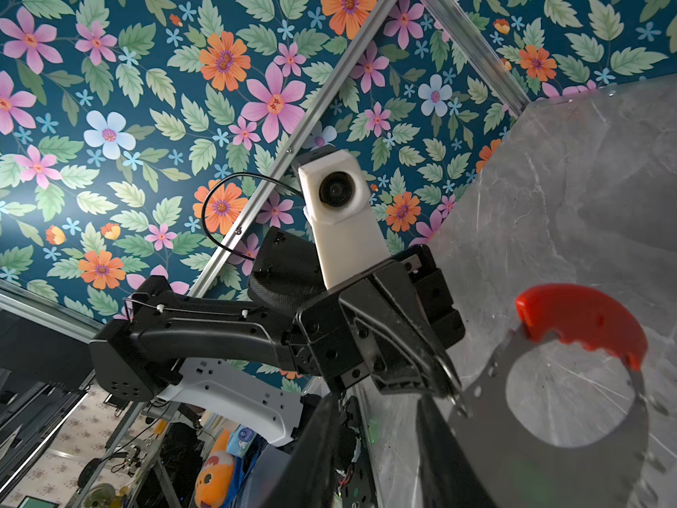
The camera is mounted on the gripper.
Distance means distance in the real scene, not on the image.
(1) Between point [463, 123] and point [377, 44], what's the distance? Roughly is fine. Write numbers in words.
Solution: twenty-seven centimetres
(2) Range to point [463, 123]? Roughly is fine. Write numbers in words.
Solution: sixty-eight centimetres
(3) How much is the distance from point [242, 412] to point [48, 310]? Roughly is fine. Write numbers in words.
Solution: fifty-eight centimetres
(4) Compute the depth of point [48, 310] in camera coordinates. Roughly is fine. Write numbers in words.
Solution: seventy-two centimetres
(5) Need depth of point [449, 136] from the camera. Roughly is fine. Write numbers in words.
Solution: sixty-nine centimetres
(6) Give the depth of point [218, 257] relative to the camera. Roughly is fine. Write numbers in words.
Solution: seventy-one centimetres
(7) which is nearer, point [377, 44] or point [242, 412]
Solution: point [242, 412]
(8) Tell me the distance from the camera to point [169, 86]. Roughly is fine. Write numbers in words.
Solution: sixty-two centimetres
